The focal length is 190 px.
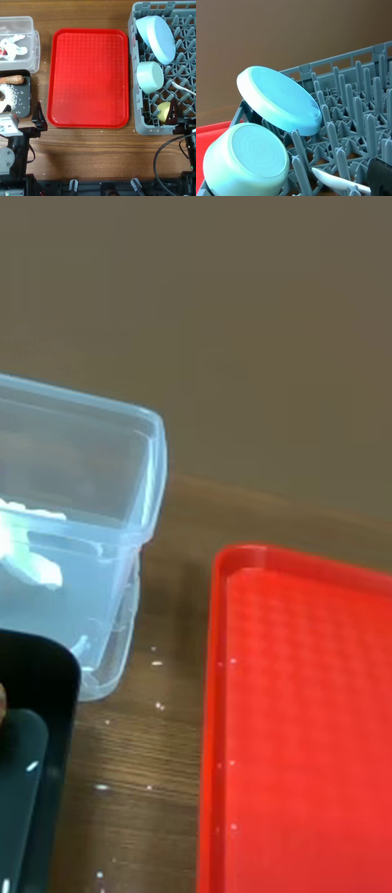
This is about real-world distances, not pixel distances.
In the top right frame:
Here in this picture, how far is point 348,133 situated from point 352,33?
1.113 ft

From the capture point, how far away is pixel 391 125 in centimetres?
33.0

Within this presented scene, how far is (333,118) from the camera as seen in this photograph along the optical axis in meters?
0.405

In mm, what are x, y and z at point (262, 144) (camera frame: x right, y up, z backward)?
(-43, -64, -251)

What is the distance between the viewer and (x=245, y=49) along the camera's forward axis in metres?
0.578

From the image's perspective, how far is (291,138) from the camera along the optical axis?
14.29 inches

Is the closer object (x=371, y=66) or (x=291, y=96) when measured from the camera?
(x=291, y=96)

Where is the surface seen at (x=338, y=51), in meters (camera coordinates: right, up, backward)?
(0.137, 0.144, -0.592)

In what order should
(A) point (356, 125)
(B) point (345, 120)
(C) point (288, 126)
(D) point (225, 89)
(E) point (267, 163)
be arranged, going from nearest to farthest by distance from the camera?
1. (E) point (267, 163)
2. (C) point (288, 126)
3. (A) point (356, 125)
4. (B) point (345, 120)
5. (D) point (225, 89)

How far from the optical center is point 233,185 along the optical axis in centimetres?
20.2

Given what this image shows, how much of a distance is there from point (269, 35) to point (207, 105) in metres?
0.346

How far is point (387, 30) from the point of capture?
0.565m

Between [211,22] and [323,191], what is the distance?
53.4 cm

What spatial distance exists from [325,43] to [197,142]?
0.469m

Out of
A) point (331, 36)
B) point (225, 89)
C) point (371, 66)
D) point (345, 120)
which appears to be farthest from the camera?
point (225, 89)

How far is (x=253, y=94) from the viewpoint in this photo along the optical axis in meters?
0.285

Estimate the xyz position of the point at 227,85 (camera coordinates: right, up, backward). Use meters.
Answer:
(-0.232, 0.043, -0.633)

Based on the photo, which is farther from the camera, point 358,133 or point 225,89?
point 225,89

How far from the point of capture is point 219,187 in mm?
203

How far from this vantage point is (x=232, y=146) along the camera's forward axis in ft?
0.729

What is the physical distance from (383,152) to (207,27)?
560mm

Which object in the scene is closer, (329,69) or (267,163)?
(267,163)

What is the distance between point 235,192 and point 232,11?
0.495 metres
